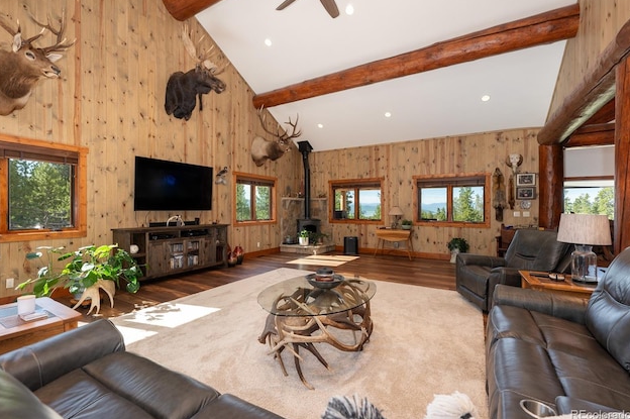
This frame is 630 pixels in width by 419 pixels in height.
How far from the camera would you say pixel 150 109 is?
5019mm

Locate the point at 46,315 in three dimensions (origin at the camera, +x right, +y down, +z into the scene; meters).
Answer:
(-1.84, 0.73, 2.00)

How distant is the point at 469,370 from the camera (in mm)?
2180

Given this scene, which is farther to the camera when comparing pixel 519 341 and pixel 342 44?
pixel 342 44

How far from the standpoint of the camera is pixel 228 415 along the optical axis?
1.04 metres

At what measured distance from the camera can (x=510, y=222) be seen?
6394 millimetres

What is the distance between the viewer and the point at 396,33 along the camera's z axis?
488 cm

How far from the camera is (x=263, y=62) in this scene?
6.26 meters

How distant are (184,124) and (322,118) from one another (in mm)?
3283

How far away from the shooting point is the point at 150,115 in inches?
198

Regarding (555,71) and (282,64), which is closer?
(555,71)

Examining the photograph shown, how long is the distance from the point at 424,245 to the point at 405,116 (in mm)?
3119

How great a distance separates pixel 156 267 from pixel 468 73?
6.33 metres

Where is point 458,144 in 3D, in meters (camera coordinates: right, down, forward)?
(3.36, -1.51, 6.86)

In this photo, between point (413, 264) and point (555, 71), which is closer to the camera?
point (555, 71)

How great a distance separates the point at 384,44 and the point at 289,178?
4329mm

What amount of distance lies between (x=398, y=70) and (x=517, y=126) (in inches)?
123

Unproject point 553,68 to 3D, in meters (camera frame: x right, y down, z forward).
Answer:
(3.98, -2.36, 4.90)

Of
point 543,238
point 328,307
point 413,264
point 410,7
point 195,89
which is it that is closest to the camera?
point 328,307

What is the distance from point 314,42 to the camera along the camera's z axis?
5.46 metres

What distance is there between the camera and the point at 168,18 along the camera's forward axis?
5.28m

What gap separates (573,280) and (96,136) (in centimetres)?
606

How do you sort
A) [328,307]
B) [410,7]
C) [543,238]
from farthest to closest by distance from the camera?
[410,7] → [543,238] → [328,307]
